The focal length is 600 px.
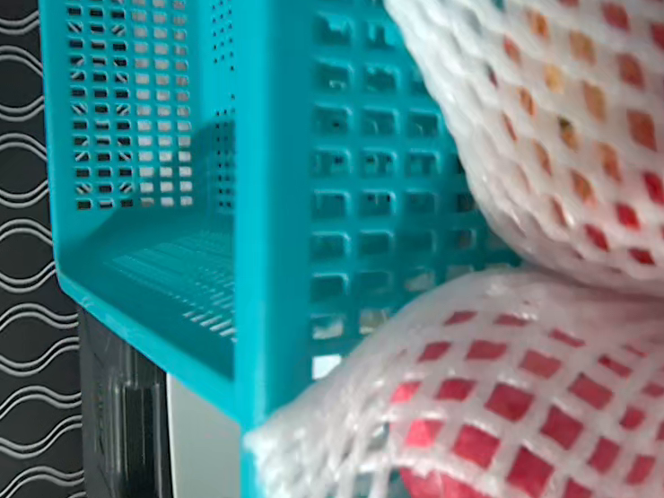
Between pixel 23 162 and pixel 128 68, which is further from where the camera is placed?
pixel 23 162

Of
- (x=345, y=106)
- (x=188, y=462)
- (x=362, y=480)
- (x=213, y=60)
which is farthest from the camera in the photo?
(x=213, y=60)

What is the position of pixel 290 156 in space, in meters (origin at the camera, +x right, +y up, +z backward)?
(-0.009, 0.022, -0.152)

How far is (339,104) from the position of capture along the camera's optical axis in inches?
6.09

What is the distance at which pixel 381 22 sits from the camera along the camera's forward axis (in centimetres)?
15.6

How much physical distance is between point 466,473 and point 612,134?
0.208 feet

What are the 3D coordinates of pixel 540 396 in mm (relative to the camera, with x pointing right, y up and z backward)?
(39, -26, -109)

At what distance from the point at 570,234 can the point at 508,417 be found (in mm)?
35

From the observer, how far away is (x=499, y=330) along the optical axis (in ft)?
0.395

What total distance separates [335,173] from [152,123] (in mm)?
344

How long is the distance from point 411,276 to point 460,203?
0.026 m

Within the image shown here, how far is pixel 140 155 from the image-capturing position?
0.471 metres

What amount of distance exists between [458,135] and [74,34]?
1.287 ft

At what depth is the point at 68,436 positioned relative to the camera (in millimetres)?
719

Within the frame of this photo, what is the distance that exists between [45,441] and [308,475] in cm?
65.9

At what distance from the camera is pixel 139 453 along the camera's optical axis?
0.529 meters

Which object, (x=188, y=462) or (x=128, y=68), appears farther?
(x=128, y=68)

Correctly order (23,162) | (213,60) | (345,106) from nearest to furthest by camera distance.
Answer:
(345,106), (213,60), (23,162)

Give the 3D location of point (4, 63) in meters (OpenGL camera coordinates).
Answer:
(-0.319, 0.174, -0.654)

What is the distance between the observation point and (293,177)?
15.3 cm

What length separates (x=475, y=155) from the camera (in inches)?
5.03

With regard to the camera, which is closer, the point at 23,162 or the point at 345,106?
the point at 345,106

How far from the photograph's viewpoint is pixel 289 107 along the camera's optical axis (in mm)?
149
